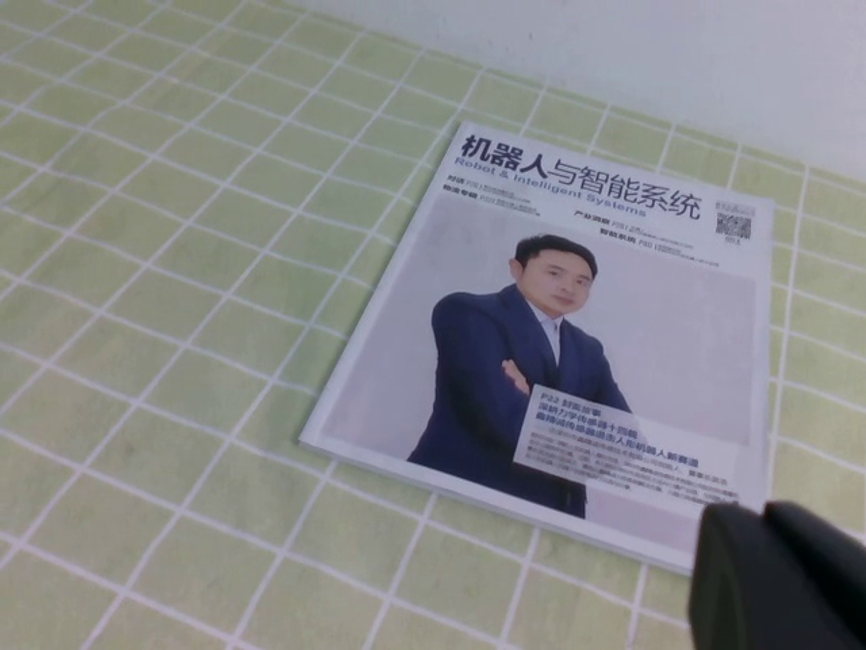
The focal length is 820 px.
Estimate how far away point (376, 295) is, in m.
0.442
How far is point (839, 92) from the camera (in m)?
0.525
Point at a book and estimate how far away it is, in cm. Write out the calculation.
Pixel: (555, 362)
Opposite edges: (383, 274), (768, 400)
Size in the image = √((768 − 383)² + (400 − 274)²) = 405 px
Physical size ≈ 21.3 cm
Distance = focal length × physical size / size in the image = 820 × 21.3 / 405 = 43.1 cm
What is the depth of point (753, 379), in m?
0.436
